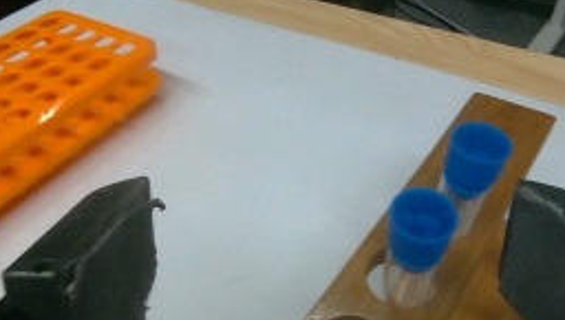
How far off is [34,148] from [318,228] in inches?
7.48

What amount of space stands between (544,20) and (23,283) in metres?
1.913

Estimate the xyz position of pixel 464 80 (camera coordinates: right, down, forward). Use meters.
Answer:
(0.137, -0.060, 0.366)

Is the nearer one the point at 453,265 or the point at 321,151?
the point at 453,265

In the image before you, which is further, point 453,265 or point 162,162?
point 162,162

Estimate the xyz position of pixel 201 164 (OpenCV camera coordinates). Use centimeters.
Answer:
(-5.4, 0.3, 32.1)

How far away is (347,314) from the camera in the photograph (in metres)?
0.141

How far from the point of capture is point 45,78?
327 mm

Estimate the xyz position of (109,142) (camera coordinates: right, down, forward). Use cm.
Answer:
(-12.5, -1.3, 34.6)

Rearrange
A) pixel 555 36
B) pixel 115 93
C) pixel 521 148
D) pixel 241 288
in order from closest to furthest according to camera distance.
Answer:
pixel 521 148 → pixel 241 288 → pixel 115 93 → pixel 555 36

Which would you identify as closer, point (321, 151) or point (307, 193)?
point (307, 193)

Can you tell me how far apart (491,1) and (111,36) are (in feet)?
5.769

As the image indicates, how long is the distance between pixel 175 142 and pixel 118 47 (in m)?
0.085

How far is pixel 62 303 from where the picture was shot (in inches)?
2.44

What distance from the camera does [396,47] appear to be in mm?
448

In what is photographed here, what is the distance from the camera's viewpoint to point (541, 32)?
5.027 ft

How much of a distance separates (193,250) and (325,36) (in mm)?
279

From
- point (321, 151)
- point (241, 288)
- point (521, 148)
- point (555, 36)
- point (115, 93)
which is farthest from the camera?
point (555, 36)

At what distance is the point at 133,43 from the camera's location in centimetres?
35.2

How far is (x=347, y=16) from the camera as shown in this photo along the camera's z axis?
0.496 metres

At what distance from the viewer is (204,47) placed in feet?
1.424

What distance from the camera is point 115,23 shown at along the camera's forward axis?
1.590ft

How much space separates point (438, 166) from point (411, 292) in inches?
2.48
